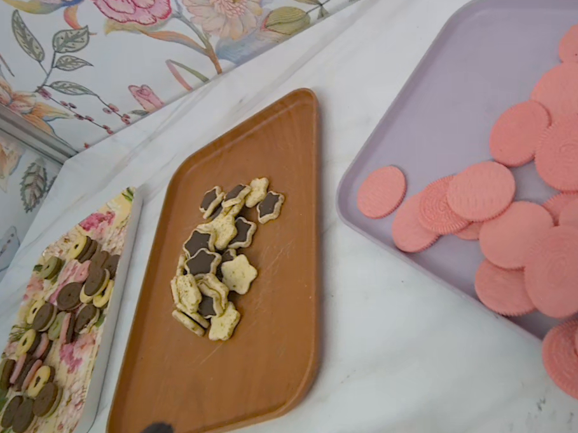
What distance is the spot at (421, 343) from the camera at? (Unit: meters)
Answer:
~0.252 meters.
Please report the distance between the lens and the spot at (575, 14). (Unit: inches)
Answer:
~11.0 inches.
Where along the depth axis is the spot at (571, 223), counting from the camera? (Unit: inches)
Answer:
~7.9 inches.
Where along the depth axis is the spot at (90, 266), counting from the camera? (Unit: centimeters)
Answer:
~58.3 centimeters.
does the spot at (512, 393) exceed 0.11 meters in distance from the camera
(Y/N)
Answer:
Y.
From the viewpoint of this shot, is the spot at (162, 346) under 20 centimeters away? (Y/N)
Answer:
N.
